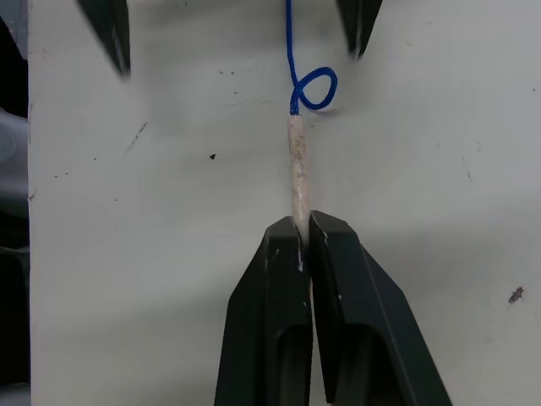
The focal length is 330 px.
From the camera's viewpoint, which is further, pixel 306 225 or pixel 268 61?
pixel 268 61

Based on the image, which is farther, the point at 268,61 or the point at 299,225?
the point at 268,61

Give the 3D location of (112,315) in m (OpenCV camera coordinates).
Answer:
(-0.053, 0.038, 0.109)

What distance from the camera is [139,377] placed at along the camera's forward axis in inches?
3.96

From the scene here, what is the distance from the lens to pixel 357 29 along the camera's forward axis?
108 millimetres

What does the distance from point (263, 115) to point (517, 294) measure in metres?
0.113

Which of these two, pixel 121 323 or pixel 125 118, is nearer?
pixel 121 323

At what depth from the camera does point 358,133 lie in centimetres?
13.1

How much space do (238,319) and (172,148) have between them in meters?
0.085

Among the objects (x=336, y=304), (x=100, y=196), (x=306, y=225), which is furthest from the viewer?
(x=100, y=196)

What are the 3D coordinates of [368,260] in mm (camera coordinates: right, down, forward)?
(21, 13, 72)

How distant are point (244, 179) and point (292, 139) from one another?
23 millimetres

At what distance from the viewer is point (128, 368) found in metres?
0.102

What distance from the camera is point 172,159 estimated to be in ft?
0.423

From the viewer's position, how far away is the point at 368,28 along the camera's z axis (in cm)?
11.0

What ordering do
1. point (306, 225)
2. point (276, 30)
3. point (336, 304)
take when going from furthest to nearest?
point (276, 30) > point (306, 225) > point (336, 304)

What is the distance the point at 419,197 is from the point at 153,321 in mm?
103

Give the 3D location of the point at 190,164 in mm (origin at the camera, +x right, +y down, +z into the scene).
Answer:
(-31, -14, 128)

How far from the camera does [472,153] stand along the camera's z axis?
13.1 cm

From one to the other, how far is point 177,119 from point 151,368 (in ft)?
0.299

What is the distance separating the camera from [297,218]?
104mm

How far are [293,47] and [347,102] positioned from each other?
0.036 metres

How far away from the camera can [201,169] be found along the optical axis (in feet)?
0.416
